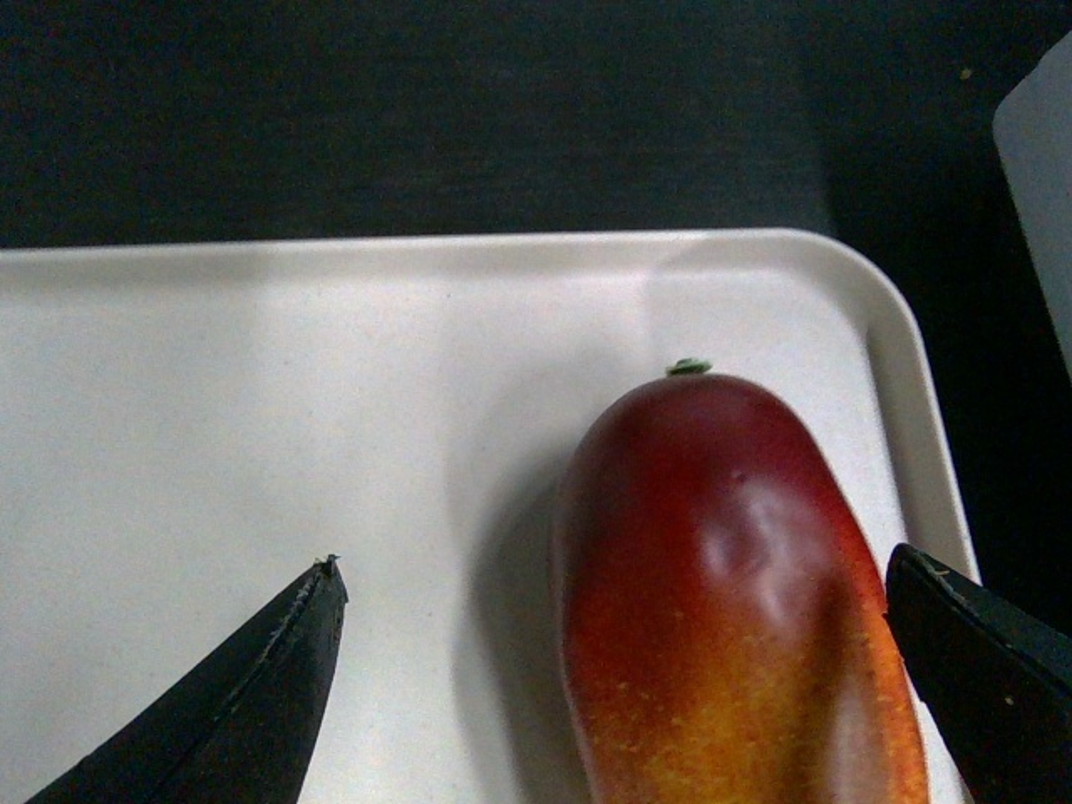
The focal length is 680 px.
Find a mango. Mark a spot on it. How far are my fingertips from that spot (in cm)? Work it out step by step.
Where the fingertips would meet: pixel (611, 569), depth ≈ 10.0 cm
Mango: pixel (737, 603), depth ≈ 10.3 cm
Forward = object depth - fingertip depth = 10.3 - 10.0 = 0.3 cm
Right of the fingertips ≈ 2.0 cm
Down from the fingertips ≈ 0.6 cm
Distance = sqrt(forward^2 + right^2 + down^2) = sqrt(0.3^2 + 2.0^2 + 0.6^2) = 2.1 cm
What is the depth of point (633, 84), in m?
0.201
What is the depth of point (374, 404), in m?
0.167
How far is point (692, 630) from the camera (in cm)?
10.2
